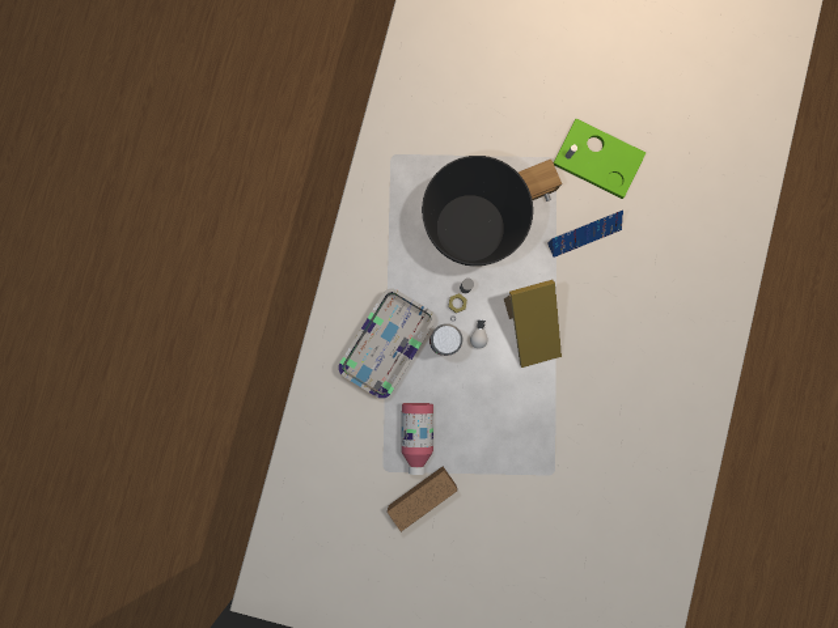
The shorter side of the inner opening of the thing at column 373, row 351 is 94 mm.
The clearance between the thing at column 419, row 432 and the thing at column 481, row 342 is 129 mm.
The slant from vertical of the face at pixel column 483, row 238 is 90 deg.
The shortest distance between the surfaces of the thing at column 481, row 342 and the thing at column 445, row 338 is 22 mm.
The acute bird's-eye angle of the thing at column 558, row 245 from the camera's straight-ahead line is 69 deg.
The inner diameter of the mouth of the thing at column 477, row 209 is 180 mm.
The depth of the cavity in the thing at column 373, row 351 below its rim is 51 mm.
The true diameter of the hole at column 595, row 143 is 32 mm.
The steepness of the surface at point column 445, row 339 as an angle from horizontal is 0 deg.
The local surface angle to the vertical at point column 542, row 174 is 90 deg.
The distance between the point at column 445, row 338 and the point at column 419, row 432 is 186 mm.
